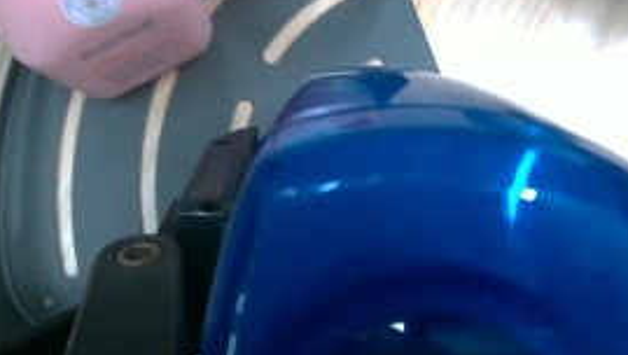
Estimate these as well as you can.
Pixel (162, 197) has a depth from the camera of 236 mm.
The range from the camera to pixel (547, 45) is 239 mm.
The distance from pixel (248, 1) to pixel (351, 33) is 52 mm.
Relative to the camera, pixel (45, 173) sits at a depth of 237 mm.
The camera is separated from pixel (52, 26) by 156 mm.
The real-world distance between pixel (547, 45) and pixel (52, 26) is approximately 211 mm.
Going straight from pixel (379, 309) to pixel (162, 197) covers 186 mm.
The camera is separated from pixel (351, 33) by 239 mm.
